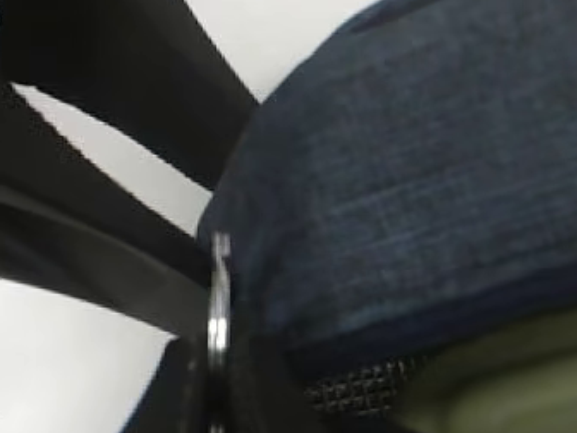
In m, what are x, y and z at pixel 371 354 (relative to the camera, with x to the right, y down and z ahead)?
(0.014, 0.023, 0.141)

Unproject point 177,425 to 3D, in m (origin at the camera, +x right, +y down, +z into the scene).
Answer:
(-0.012, 0.023, 0.090)

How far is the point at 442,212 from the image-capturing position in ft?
0.47

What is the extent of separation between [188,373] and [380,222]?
0.172ft

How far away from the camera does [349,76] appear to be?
0.15m

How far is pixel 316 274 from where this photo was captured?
14.3 cm

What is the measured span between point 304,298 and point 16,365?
222mm

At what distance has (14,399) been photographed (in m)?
0.32

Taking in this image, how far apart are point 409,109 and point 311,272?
0.03 meters

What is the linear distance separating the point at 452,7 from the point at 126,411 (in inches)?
8.62

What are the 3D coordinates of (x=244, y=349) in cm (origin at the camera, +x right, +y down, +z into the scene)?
(-0.6, 1.8, 11.1)

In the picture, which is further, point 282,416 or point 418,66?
point 418,66

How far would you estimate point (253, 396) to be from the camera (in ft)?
0.32

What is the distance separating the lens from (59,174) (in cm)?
14.8

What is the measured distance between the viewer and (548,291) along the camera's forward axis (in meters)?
0.14

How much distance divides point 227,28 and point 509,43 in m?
0.31

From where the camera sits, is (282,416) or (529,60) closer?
(282,416)

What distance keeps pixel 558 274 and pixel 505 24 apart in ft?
0.14

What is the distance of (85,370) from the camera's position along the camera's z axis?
32.8 centimetres

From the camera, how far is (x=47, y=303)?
1.140 ft
